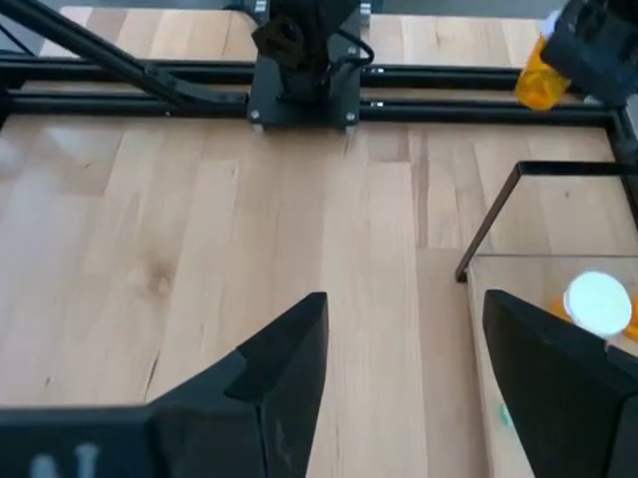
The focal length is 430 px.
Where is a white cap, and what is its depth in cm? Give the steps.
Position in the image: (598, 306)
Edges: (568, 287), (629, 318)
Size in pixels = sqrt((629 - 568)^2 + (318 - 287)^2) = 68 px
Actual size ≈ 4.6 cm
Depth = focal length * actual size / size in pixels = 430 * 4.6 / 68 = 29.1 cm
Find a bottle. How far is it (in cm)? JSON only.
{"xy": [542, 84], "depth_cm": 34.6}
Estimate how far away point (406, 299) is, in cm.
41.4
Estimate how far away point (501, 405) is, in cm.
33.1
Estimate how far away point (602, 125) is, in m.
0.516
